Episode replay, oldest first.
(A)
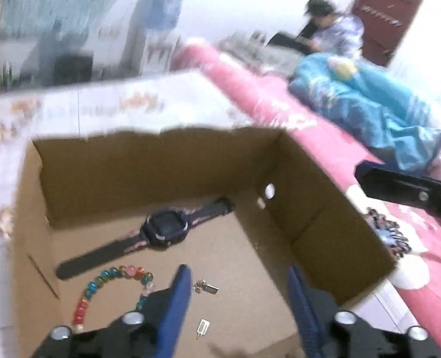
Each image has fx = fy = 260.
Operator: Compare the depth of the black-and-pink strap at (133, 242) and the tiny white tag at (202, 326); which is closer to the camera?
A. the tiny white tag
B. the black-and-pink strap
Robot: A. the tiny white tag
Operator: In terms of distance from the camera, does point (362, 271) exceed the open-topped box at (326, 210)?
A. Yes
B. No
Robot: B. No
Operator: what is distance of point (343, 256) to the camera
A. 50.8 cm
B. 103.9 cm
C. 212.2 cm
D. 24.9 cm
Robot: D. 24.9 cm
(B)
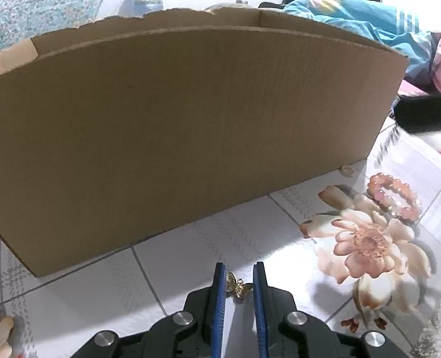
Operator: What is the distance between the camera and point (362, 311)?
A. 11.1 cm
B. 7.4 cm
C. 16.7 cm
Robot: A. 11.1 cm
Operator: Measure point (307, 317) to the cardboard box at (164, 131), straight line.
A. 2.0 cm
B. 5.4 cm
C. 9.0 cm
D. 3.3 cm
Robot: C. 9.0 cm
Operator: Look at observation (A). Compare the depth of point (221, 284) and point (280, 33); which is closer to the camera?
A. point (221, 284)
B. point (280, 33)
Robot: A. point (221, 284)
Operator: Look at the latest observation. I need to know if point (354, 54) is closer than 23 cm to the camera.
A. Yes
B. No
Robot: A. Yes
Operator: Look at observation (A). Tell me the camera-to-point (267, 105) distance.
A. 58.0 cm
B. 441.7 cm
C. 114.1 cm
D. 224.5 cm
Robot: A. 58.0 cm
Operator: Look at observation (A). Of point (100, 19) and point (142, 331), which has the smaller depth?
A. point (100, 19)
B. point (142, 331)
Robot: B. point (142, 331)
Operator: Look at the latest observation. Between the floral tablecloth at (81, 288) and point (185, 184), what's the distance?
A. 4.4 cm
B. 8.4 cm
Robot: B. 8.4 cm
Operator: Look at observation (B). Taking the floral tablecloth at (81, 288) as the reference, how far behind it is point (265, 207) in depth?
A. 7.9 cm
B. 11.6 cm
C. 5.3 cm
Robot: C. 5.3 cm
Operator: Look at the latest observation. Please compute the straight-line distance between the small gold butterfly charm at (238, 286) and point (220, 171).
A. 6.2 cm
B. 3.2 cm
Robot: A. 6.2 cm
